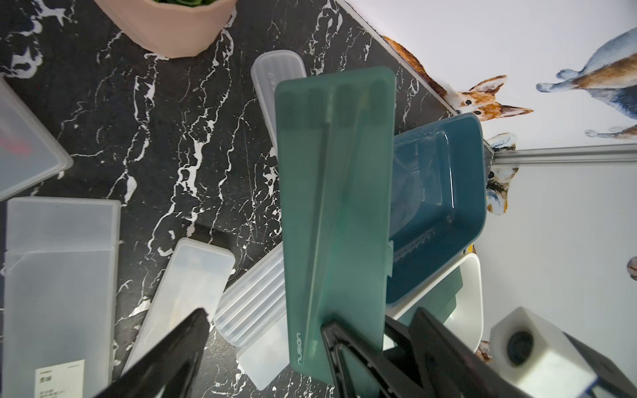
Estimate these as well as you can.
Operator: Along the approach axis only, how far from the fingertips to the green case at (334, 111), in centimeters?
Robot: About 5.5 cm
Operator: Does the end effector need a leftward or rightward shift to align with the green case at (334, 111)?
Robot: Right
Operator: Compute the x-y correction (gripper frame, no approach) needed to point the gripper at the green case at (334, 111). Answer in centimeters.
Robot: Right by 1.2 cm, up by 7.2 cm
